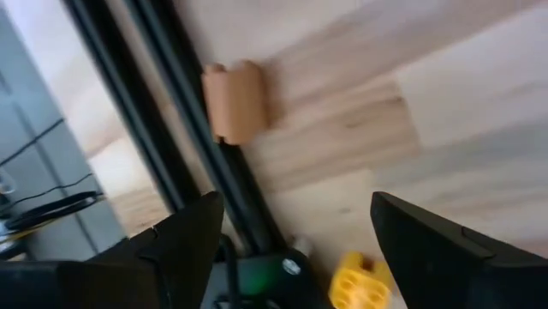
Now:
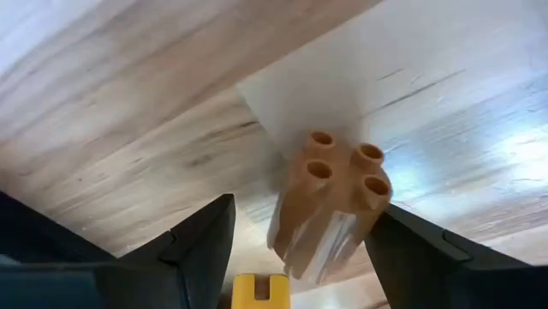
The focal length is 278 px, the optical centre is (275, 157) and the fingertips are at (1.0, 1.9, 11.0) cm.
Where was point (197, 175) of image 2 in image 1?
[350, 135]
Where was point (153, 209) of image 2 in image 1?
[317, 158]
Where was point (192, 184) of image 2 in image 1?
[345, 142]
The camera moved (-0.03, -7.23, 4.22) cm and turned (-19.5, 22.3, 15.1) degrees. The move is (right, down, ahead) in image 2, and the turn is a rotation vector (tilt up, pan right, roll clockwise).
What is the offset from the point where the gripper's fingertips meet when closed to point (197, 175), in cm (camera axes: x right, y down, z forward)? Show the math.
Same point in image 1: (350, 135)
Lens distortion: small
With the camera's turn undone = (350, 135) rotated by (19.5, -22.3, -15.1) degrees = (220, 29)
Disparity in y = 29 - 175 = -146 px
Pixels from centre = 29 - 157 = -128 px
Depth = (focal length × move down - pixels from centre × move ahead) / disparity = (278 × (-7.23) - (-128) × 4.22) / (-146) = (-2009.94 - (-540.16)) / (-146) = -1469.78 / (-146) = 10.1 cm
Right of the camera = (x - centre x) × depth / focal length = (197 - 275) × 10.1 / 278 = -2.8 cm
Down from the camera = (y - centre y) × depth / focal length = (175 - 157) × 10.1 / 278 = 0.7 cm
Offset = (right, down, depth) - fingertips = (-2.8, 0.7, 10.1) - (1.0, 1.9, 11.0) = (-3.8, -1.2, -0.9) cm
Would closing now pinch that exact spot? maybe
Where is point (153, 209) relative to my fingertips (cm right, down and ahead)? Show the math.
Same point in image 1: (317, 158)
Lens distortion: small
With the camera's turn undone = (317, 158) rotated by (19.5, -22.3, -15.1) degrees = (192, 62)
Disparity in y = 62 - 209 = -147 px
Pixels from centre = 62 - 157 = -95 px
Depth = (focal length × move down - pixels from centre × move ahead) / disparity = (278 × (-7.23) - (-95) × 4.22) / (-147) = (-2009.94 - (-400.9)) / (-147) = -1609.04 / (-147) = 10.9 cm
Right of the camera = (x - centre x) × depth / focal length = (153 - 275) × 10.9 / 278 = -4.8 cm
Down from the camera = (y - centre y) × depth / focal length = (209 - 157) × 10.9 / 278 = 2.0 cm
Offset = (right, down, depth) - fingertips = (-4.8, 2.0, 10.9) - (1.0, 1.9, 11.0) = (-5.8, 0.1, -0.1) cm
Would closing now pinch that exact spot? no
